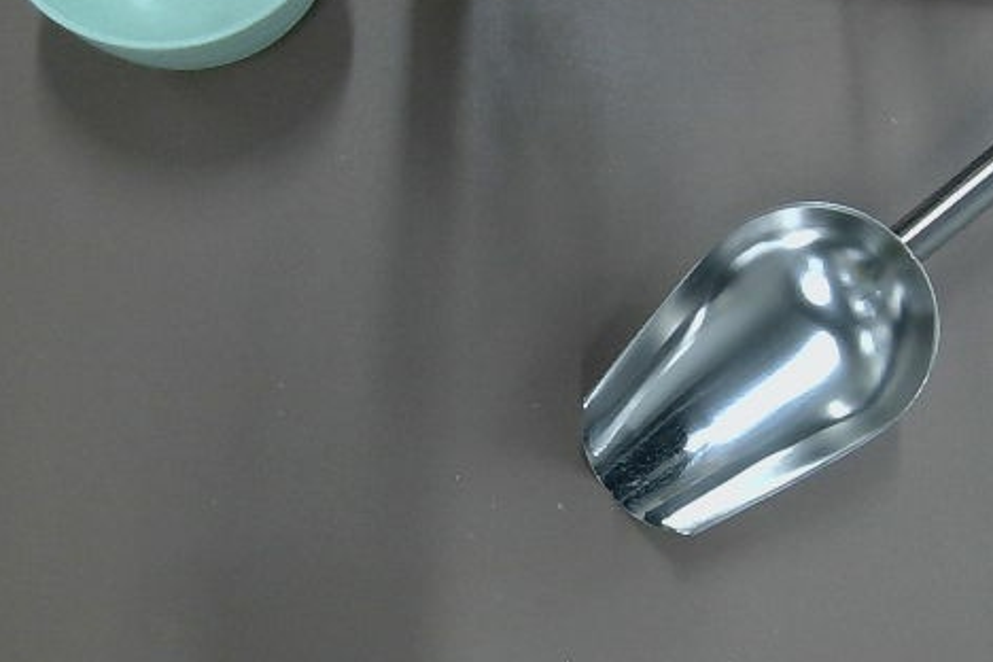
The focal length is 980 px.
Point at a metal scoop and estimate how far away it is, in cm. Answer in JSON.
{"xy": [773, 361], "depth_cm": 39.2}
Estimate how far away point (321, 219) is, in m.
0.420
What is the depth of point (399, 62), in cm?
43.3
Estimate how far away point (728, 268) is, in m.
0.389
